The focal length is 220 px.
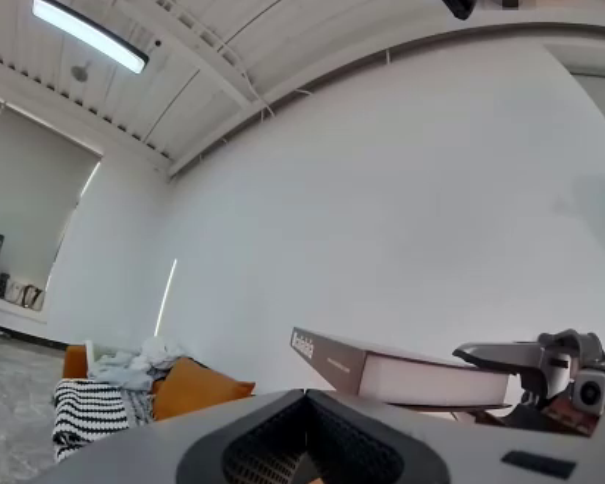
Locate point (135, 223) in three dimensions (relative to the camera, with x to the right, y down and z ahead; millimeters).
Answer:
(-2267, -331, 2663)

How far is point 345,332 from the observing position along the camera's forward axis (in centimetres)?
69.4

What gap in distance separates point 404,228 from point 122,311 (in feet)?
10.710

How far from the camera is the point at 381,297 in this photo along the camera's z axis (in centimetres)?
68.6

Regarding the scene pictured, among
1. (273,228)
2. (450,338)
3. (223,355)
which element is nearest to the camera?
(450,338)

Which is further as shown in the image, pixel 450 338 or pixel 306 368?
pixel 306 368

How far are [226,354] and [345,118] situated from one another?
1.499 metres

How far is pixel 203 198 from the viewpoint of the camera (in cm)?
207.0

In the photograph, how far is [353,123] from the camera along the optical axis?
1227 millimetres

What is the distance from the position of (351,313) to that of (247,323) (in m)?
0.535

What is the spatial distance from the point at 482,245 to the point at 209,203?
1.959 meters

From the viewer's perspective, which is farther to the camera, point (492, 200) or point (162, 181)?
point (162, 181)

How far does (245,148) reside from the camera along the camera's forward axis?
1971 mm

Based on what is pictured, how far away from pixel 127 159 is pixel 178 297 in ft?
8.175

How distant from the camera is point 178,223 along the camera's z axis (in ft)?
7.372

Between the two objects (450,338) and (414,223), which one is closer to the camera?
(450,338)

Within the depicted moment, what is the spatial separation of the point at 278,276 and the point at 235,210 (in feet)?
2.457

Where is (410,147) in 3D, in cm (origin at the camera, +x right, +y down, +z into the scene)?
(46.8, -43.1, 91.4)

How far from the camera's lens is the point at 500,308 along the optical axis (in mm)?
464

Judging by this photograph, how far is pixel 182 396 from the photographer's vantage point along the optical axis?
0.668m

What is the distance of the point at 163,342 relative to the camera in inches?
43.28

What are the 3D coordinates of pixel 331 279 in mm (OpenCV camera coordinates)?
(110, 142, 835)

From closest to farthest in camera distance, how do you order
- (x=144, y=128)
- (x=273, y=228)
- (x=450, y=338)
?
(x=450, y=338), (x=273, y=228), (x=144, y=128)
